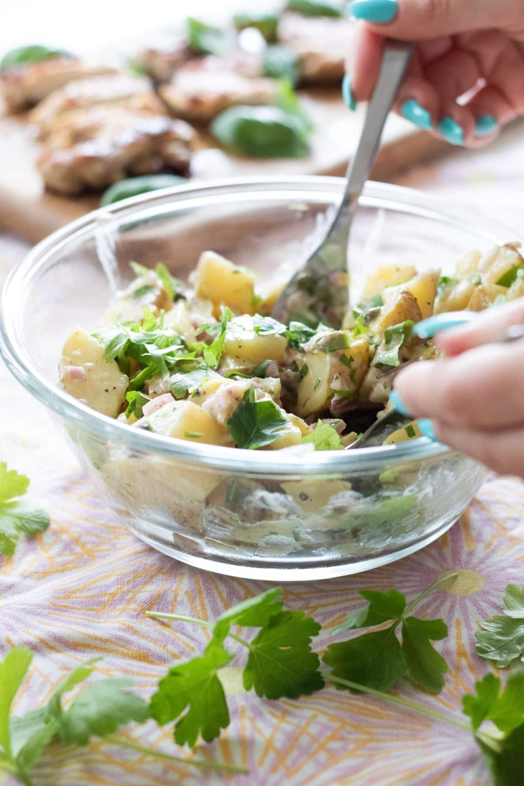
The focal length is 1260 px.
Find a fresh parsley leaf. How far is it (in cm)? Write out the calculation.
Position in the image: (389, 646)
Opposite edges: (331, 644), (441, 656)
Span in the image = sqrt((441 - 331)**2 + (656 - 644)**2) = 111 px
Physical span ~ 4.2 cm
Depth = focal length * physical span / span in the image = 1260 * 4.2 / 111 = 47.7 cm
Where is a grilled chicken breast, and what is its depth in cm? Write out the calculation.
Position in the image: (113, 149)
Opposite edges: (39, 160), (195, 136)
Span in the image = sqrt((195 - 39)**2 + (160 - 136)**2) = 158 px
Physical span ~ 10.7 cm
Depth = focal length * physical span / span in the image = 1260 * 10.7 / 158 = 85.3 cm
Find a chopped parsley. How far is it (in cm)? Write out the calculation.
Position in the image: (394, 343)
Opposite edges: (377, 365), (410, 319)
Span in the image = sqrt((410 - 377)**2 + (365 - 319)**2) = 57 px
Physical span ~ 2.4 cm
Depth = focal length * physical span / span in the image = 1260 * 2.4 / 57 = 53.1 cm
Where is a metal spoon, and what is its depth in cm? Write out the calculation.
Position in the image: (331, 253)
Opposite edges: (305, 322), (404, 43)
Span in the image = sqrt((404 - 305)**2 + (322 - 43)**2) = 296 px
Physical span ~ 14.6 cm
Depth = focal length * physical span / span in the image = 1260 * 14.6 / 296 = 62.1 cm
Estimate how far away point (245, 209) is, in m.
0.674
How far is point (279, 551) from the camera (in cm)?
50.0
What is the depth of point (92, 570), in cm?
53.2
